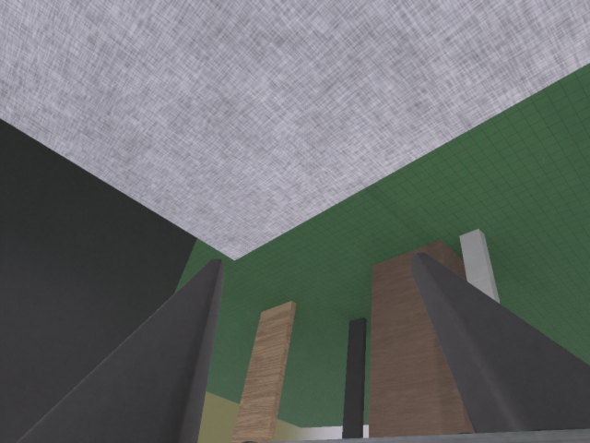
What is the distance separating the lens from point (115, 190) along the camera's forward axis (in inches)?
31.74

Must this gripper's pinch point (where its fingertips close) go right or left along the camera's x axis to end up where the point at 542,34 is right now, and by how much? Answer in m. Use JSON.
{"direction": "right", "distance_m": 0.193}

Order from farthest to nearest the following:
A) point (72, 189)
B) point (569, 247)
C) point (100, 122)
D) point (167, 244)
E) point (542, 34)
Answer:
1. point (569, 247)
2. point (167, 244)
3. point (72, 189)
4. point (100, 122)
5. point (542, 34)

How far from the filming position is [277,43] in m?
0.334

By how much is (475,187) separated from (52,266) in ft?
4.925

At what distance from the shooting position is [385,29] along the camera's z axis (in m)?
0.310

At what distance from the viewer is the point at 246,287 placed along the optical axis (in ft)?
8.211

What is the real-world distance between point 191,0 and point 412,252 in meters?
1.770

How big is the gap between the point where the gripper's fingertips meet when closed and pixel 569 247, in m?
2.053

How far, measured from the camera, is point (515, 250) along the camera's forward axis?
1788 millimetres

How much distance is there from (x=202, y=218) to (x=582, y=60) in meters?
0.473

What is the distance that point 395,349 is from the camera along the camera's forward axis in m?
1.654

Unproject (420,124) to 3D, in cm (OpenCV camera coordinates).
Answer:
(13.0, -10.0, 37.3)

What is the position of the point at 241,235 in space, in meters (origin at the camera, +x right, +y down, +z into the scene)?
(-0.083, 0.022, 0.570)

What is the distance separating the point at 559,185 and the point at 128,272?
158.9 centimetres

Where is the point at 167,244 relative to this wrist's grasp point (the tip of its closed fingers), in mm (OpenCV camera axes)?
(-304, 38, 721)

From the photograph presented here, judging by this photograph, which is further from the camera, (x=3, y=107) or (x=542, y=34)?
(x=3, y=107)

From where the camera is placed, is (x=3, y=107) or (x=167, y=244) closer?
(x=3, y=107)

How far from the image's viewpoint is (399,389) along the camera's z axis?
153.3 centimetres

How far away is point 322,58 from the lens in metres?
0.338

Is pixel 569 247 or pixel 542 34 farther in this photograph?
pixel 569 247

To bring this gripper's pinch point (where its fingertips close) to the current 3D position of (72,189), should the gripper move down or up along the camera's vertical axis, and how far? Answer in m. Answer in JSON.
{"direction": "up", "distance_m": 0.079}

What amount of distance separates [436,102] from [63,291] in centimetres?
68.2

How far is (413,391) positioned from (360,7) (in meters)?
1.531

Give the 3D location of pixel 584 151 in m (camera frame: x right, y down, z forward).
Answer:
(1.059, -0.254, 1.325)

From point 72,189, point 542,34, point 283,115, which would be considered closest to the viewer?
point 542,34

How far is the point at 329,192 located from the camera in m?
0.468
